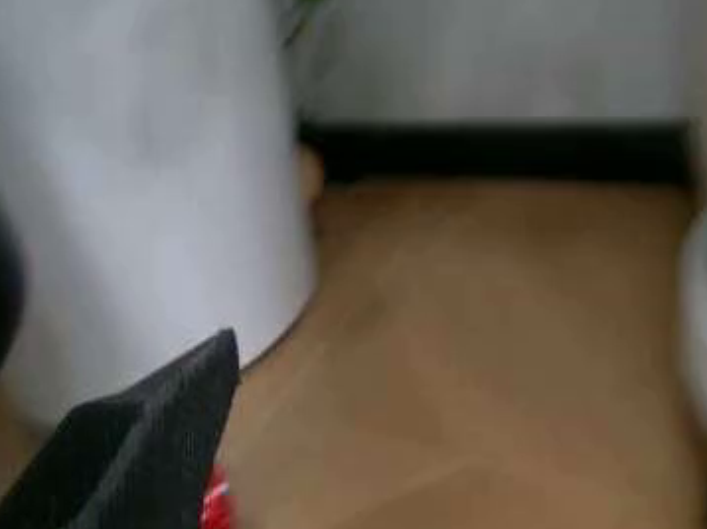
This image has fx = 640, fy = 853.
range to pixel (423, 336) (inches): 25.2
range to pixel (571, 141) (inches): 32.1
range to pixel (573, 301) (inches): 24.6
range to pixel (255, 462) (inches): 21.9
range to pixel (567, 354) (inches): 22.1
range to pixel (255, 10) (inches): 24.6
